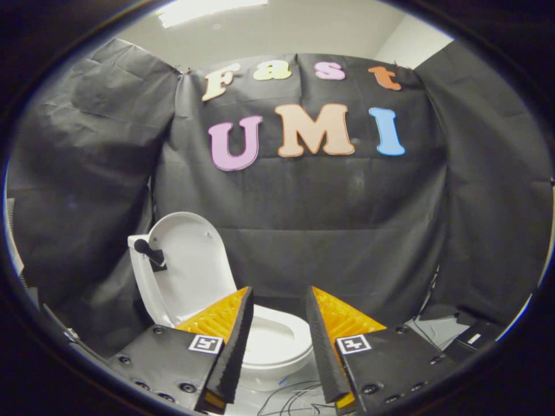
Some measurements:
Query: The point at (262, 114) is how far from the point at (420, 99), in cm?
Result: About 94.7 cm.
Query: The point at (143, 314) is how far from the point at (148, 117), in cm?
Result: About 117.1 cm.
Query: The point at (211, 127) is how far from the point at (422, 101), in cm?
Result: About 126.0 cm.
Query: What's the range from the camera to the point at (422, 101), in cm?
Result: About 68.4 cm.
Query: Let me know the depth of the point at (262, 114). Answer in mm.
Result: About 842 mm.
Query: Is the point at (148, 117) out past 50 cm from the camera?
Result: Yes.
